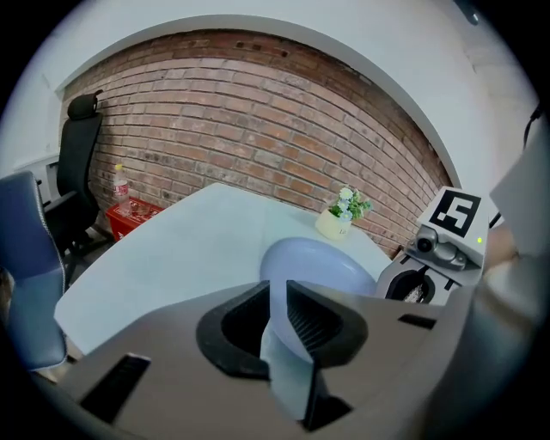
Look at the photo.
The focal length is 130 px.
Looking through the camera, the surface at (181,186) is about 52 centimetres away.
Between the surface at (200,153) and the surface at (178,225), the one more in the foreground is the surface at (178,225).
In the comparison between the surface at (299,268) and the surface at (181,187), the closer to the camera is the surface at (299,268).
